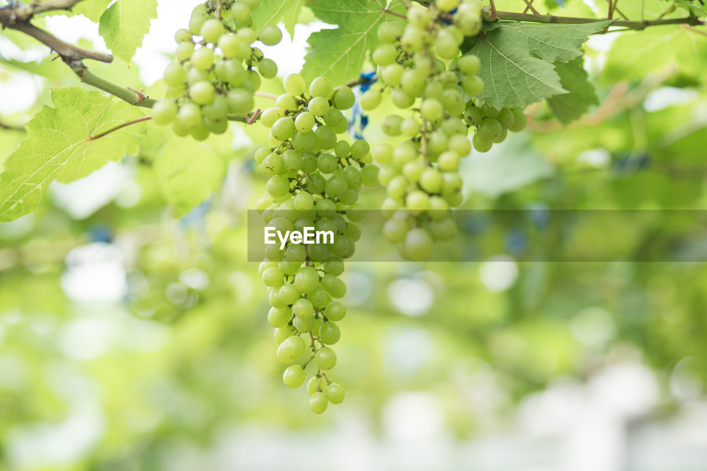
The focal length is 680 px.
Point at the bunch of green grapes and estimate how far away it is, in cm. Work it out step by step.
Location: (320, 206)
Edges: (312, 410), (315, 79)
Size in the image = sqrt((315 - 312)^2 + (410 - 79)^2) = 331 px
Actual size ≈ 21.2 cm
Distance from the camera = focal length * actual size / size in the image = 680 * 21.2 / 331 = 43.6 cm
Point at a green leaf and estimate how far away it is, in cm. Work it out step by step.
Location: (527, 59)
Edges: (484, 80), (610, 21)
Size in the image = sqrt((610 - 484)^2 + (80 - 21)^2) = 139 px
Actual size ≈ 9.3 cm
Distance from the camera = focal length * actual size / size in the image = 680 * 9.3 / 139 = 45.5 cm
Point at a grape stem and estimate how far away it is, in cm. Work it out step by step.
Location: (118, 128)
Edges: (86, 140), (151, 116)
Size in the image = sqrt((151 - 86)^2 + (140 - 116)^2) = 69 px
Actual size ≈ 5.1 cm
Distance from the camera = focal length * actual size / size in the image = 680 * 5.1 / 69 = 50.3 cm
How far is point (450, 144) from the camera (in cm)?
37.5
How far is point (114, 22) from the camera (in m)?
0.492
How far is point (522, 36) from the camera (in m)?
0.453
